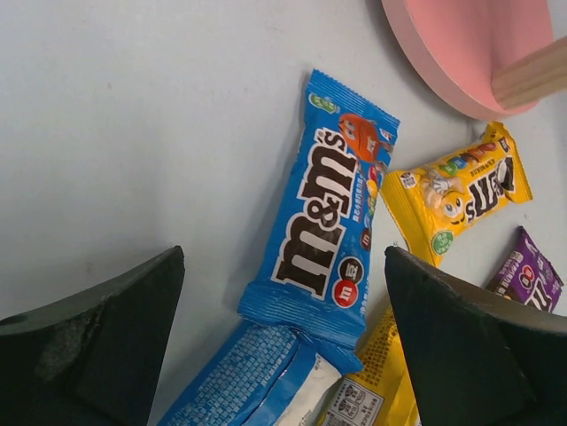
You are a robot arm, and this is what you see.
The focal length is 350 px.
> Between the yellow bag at pixel <465, 191> and point <181, 401>, which is further from where the shot was taken?
Options: point <181, 401> | the yellow bag at pixel <465, 191>
the yellow bag at pixel <465, 191>
> How far back from the lens is point <454, 286>?
Options: 168 millimeters | 59 millimeters | 100 millimeters
100 millimeters
> Is point <289, 245> nearer the camera than point <80, 304>, or is it the reverse?
Options: point <289, 245> | point <80, 304>
point <80, 304>
